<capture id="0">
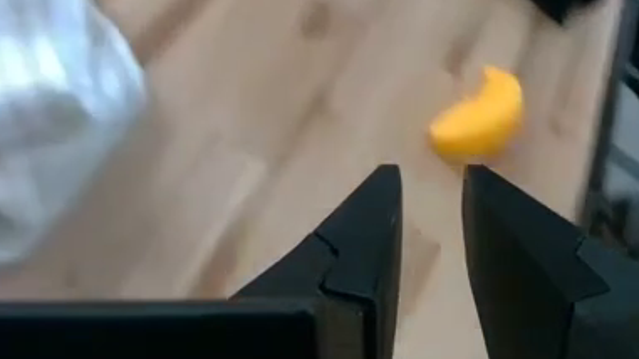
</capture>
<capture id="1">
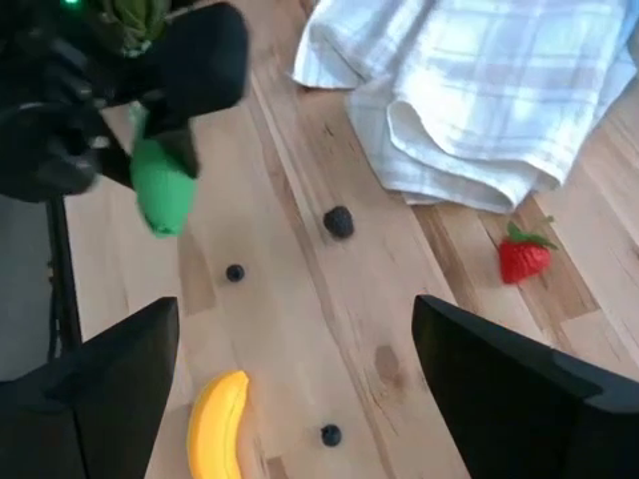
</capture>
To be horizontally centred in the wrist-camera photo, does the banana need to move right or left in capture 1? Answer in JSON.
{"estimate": "right"}
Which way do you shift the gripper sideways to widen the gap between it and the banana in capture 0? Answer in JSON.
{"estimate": "left"}
